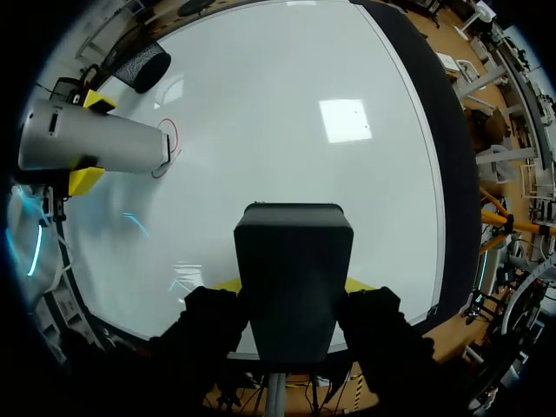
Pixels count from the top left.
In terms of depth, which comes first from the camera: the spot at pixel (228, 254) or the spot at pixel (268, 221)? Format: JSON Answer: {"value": "spot at pixel (268, 221)"}
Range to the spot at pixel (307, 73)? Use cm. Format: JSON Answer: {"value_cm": 17}
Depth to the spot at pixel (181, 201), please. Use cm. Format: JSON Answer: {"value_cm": 19}
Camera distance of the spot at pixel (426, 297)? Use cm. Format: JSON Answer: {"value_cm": 19}
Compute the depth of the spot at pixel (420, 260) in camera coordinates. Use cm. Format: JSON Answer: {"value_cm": 18}
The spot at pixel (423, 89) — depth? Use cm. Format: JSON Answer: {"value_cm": 17}
